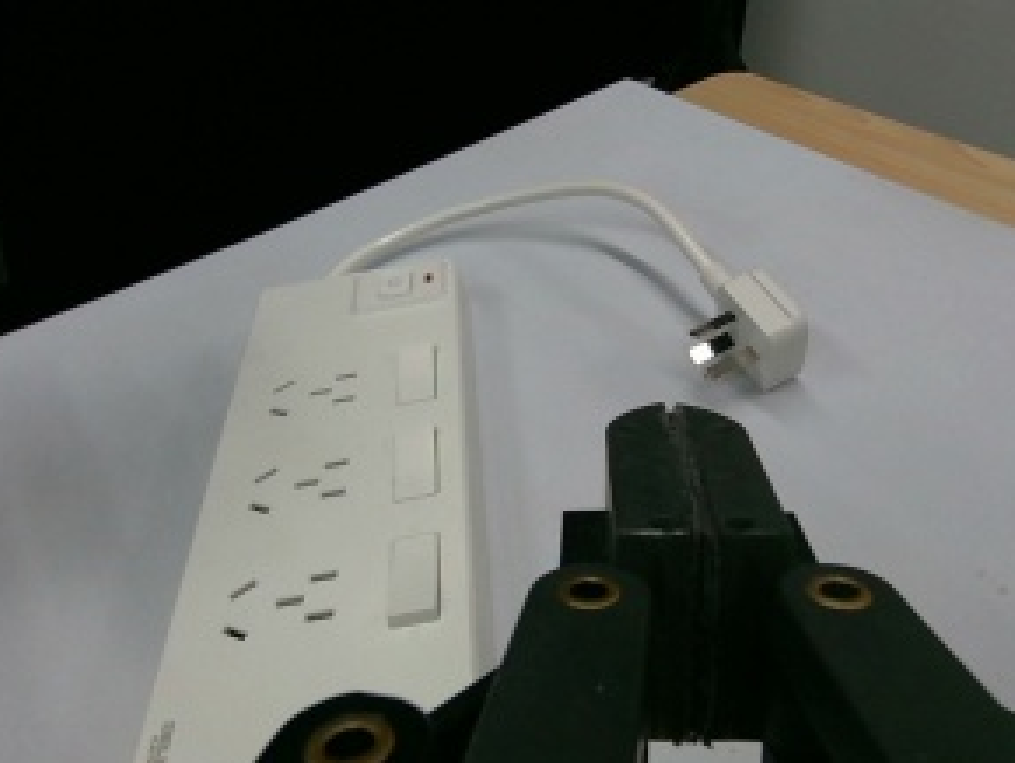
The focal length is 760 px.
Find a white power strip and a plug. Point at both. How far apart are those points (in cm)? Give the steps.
White power strip: pixel (334, 579), depth ~ 21.5 cm
Plug: pixel (750, 337), depth ~ 27.2 cm
Offset across the image ~ 14.9 cm
Depth offset = 27.2 - 21.5 = 5.7 cm
Straight-line distance = sqrt(offset across the image**2 + depth offset**2) = sqrt(14.9**2 + 5.7**2) = 16.0 cm
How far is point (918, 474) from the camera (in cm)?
25.0
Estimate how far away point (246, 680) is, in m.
0.20
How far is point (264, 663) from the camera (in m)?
0.20
